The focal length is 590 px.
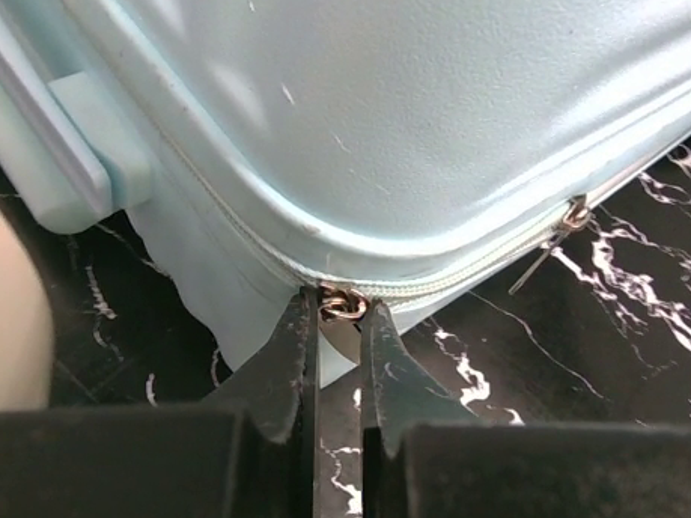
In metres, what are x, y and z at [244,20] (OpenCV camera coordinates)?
(-0.022, -0.052, 0.127)

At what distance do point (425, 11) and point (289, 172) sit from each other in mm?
47

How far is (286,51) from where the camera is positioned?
4.90 inches

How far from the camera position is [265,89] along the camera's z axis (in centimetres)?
13.2

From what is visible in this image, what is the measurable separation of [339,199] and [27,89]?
0.425ft

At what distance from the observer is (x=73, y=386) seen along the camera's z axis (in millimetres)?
237

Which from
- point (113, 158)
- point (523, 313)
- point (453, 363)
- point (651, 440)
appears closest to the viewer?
point (651, 440)

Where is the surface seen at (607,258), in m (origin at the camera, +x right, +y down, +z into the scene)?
(0.162, -0.001, 0.360)

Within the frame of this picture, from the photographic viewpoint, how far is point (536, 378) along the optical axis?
0.304 metres

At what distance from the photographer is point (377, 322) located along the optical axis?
0.425 feet

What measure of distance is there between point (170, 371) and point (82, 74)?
0.405ft

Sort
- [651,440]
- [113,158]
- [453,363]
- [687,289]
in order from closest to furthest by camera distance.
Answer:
1. [651,440]
2. [113,158]
3. [453,363]
4. [687,289]

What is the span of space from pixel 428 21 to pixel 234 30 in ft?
0.145

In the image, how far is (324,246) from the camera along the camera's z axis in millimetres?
137

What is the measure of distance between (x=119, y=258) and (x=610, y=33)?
0.220m

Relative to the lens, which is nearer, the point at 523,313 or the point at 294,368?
the point at 294,368

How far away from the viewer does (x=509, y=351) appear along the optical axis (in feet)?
1.006

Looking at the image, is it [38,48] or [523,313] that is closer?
[38,48]

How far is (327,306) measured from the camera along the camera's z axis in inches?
5.66

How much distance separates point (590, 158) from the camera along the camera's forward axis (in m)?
0.174

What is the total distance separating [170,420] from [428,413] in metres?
0.051

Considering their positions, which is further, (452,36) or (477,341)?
(477,341)

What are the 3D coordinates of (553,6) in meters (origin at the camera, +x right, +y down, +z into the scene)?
(0.043, -0.052, 0.118)
